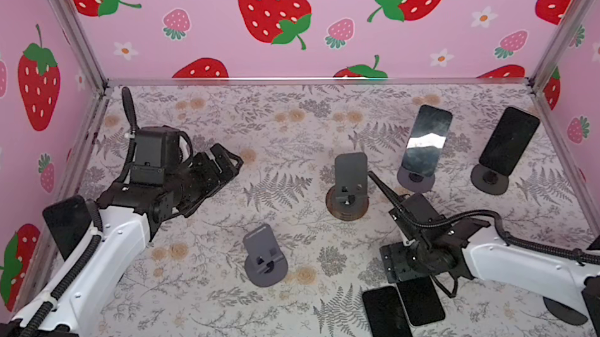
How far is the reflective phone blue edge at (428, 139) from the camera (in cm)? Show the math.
Real size ≈ 14.4 cm
Edges: (419, 172), (437, 106)
Size in the image = √((437 − 419)² + (172 − 106)²) = 68 px
Focal length ≈ 460 px
Distance = focal length × real size / size in the image = 460 × 14.4 / 68 = 97.4 cm
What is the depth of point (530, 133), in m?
0.94
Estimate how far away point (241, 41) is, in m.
1.17
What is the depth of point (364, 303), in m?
0.86
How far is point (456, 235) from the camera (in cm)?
66.4
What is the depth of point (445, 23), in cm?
113.3
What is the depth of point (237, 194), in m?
1.02
